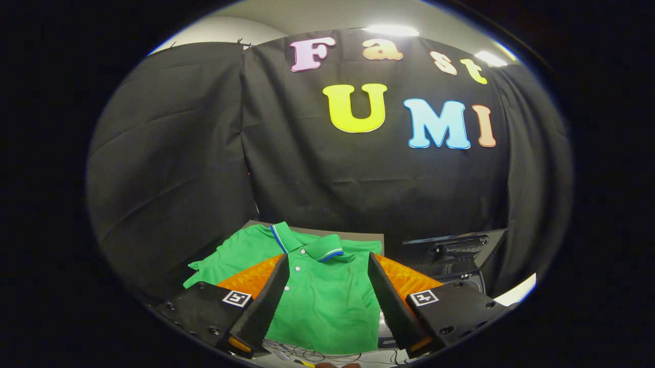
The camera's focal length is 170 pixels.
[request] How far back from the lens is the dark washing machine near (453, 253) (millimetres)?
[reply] 297 mm
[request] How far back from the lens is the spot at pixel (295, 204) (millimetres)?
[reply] 967 mm
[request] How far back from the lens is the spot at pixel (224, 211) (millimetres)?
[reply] 747 mm
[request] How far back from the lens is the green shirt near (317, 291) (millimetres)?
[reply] 214 mm
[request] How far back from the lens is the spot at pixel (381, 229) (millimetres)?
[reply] 947 mm
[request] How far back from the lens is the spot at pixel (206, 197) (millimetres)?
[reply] 659 mm
